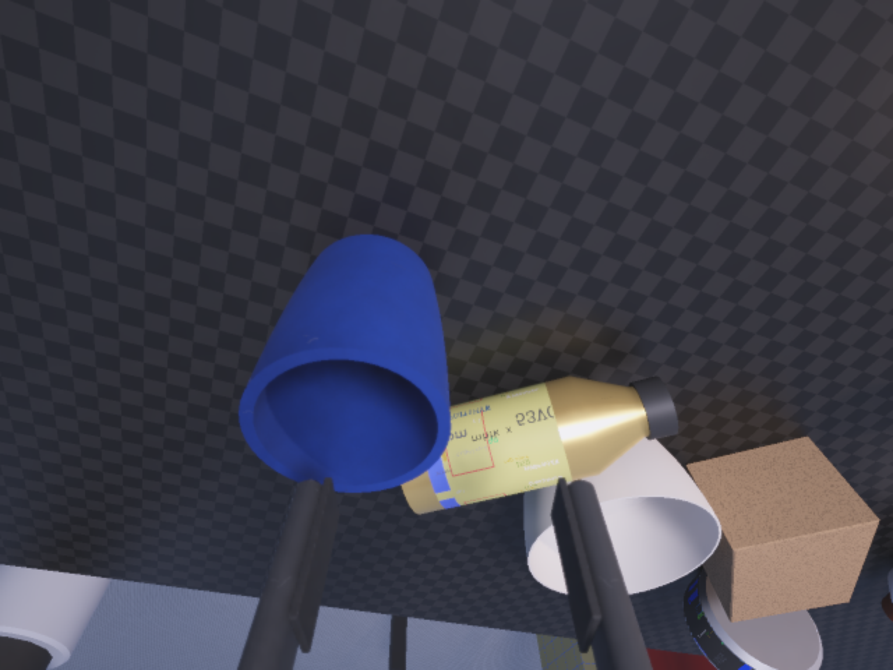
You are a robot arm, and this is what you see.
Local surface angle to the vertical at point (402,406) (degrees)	2
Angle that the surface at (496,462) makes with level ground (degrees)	32
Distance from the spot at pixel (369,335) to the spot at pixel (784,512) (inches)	10.6
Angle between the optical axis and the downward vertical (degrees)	36
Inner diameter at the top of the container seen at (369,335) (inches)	2.3
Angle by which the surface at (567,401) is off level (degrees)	79
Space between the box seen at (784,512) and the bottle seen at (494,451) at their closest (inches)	3.1
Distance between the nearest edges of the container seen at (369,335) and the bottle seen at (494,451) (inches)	1.5
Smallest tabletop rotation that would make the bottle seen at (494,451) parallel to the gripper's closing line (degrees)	18
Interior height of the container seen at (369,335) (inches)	3.2
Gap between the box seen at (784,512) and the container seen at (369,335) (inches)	7.9
